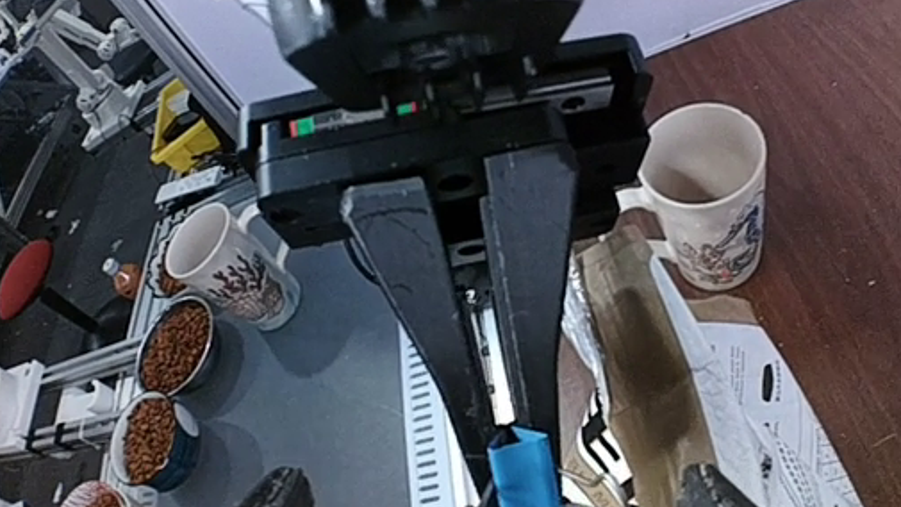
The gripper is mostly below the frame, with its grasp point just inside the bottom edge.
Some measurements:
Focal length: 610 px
<question>Is the blue clip at pixel 527,479 left or right of the gripper, and by how much (centimetres)? Return JSON. Use signs: + is right.</question>
<answer>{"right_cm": 0.7}</answer>
<question>How far in front of the tool tip does the blue clip at pixel 527,479 sit along the gripper's axis, ignoring sideways offset (centimetres)? Return JSON.</question>
<answer>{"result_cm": 1.6}</answer>
